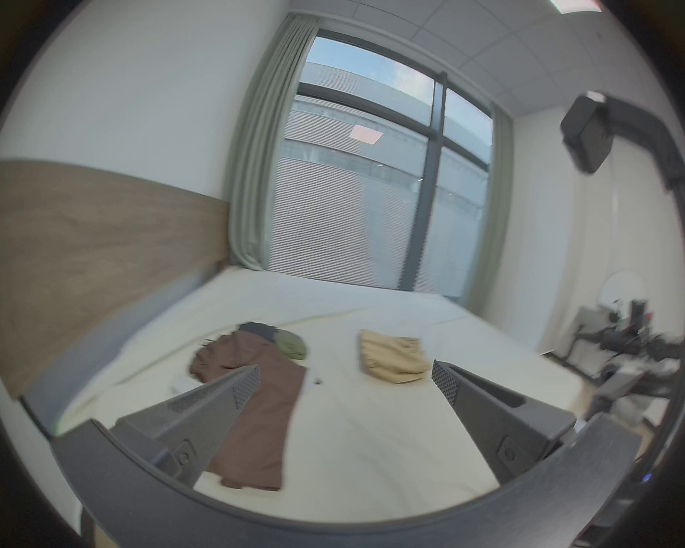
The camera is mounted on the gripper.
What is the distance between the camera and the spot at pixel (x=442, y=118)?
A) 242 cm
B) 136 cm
B
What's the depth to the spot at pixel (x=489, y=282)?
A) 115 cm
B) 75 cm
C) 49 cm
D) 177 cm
D
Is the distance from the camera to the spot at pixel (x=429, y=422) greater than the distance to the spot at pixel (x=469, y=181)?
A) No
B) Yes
A
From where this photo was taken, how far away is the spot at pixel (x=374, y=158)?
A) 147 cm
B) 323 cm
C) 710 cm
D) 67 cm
A
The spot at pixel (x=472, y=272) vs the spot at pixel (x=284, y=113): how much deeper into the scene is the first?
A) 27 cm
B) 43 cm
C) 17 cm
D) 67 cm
D
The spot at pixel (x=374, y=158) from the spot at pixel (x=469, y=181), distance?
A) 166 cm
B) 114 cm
B
